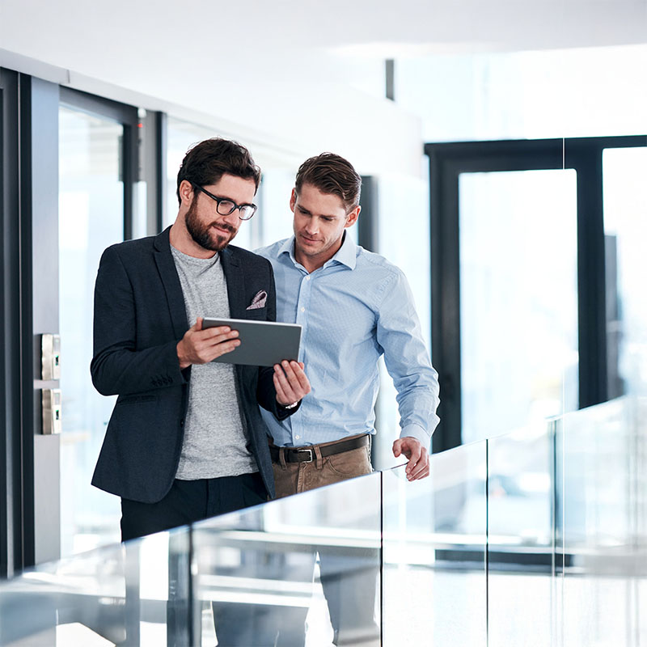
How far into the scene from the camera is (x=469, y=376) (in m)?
5.75

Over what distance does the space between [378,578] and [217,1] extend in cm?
237

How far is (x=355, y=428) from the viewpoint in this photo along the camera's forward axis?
2.47 metres

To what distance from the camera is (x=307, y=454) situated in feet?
7.78

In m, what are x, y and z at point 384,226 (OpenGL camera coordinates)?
(0.40, 0.63, -5.81)

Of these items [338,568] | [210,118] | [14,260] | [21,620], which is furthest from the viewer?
[210,118]

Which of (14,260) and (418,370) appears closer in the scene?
(418,370)

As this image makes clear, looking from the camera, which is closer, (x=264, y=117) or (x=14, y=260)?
(x=14, y=260)

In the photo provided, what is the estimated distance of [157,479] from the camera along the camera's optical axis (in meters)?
1.95

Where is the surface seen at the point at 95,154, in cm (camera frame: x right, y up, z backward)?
(-96, 71, -375)

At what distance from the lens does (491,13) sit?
3838mm

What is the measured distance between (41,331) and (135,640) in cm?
197

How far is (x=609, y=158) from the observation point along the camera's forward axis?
4320 millimetres

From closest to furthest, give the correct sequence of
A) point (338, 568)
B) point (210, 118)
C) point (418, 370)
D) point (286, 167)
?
1. point (338, 568)
2. point (418, 370)
3. point (210, 118)
4. point (286, 167)

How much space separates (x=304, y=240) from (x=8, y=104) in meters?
1.43

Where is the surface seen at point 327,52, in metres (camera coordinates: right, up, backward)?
(0.02, 1.22, -4.04)

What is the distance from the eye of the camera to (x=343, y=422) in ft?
7.98

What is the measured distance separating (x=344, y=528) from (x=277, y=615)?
0.26 meters

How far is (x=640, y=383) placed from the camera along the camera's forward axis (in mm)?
4148

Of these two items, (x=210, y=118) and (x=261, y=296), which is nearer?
(x=261, y=296)

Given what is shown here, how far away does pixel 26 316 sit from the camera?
3232 millimetres

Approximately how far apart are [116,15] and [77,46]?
210 mm

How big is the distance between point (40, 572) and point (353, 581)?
877 mm
